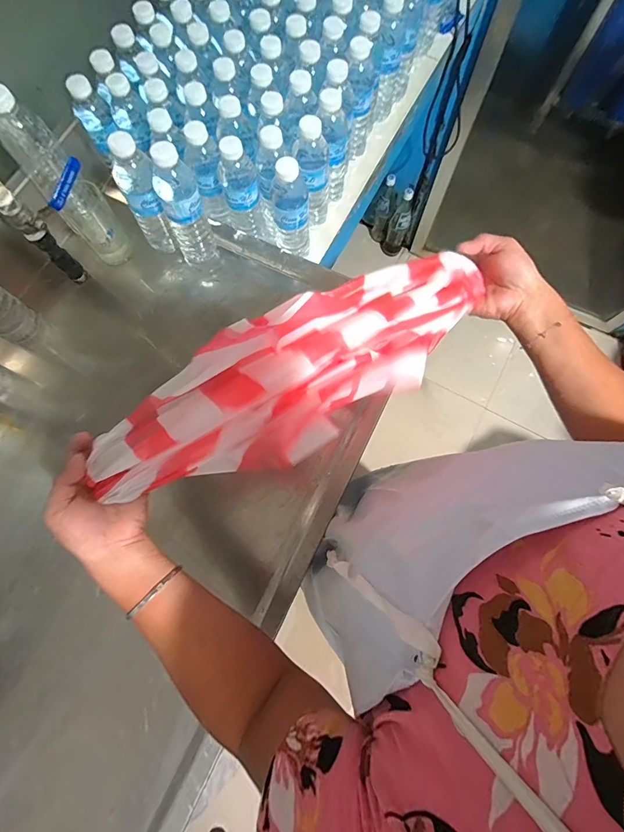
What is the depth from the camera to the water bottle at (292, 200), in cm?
56.9
